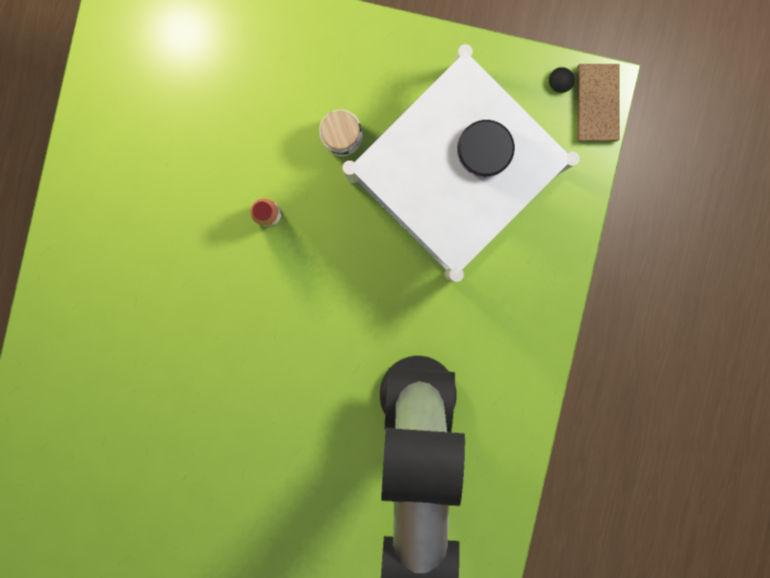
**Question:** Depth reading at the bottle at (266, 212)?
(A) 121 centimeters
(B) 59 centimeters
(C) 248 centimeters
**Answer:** (C) 248 centimeters

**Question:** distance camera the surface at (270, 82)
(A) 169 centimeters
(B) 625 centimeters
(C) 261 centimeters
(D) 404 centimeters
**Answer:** (C) 261 centimeters

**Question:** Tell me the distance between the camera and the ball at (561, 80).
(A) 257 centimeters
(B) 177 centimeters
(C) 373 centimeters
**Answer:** (A) 257 centimeters

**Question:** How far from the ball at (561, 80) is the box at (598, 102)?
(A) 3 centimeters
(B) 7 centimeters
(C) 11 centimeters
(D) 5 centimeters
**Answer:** (B) 7 centimeters

